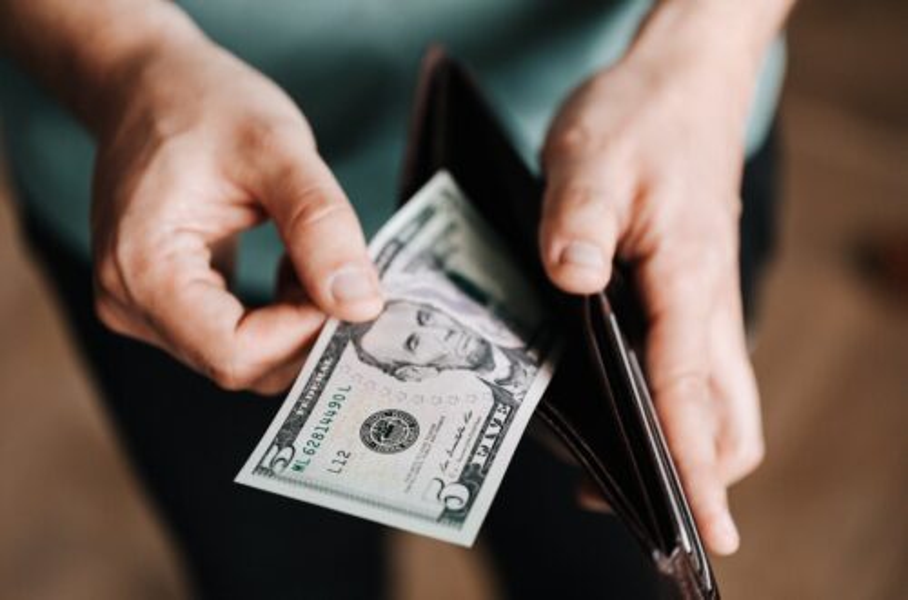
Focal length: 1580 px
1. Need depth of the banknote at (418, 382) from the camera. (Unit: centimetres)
44.9 centimetres.
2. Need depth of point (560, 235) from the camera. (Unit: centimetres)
44.3 centimetres.
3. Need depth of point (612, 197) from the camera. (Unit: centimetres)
45.4 centimetres.
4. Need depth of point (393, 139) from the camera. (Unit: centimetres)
54.0 centimetres.
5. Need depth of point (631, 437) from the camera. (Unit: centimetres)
41.2 centimetres.
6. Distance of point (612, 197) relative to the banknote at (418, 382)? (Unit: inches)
3.0 inches.
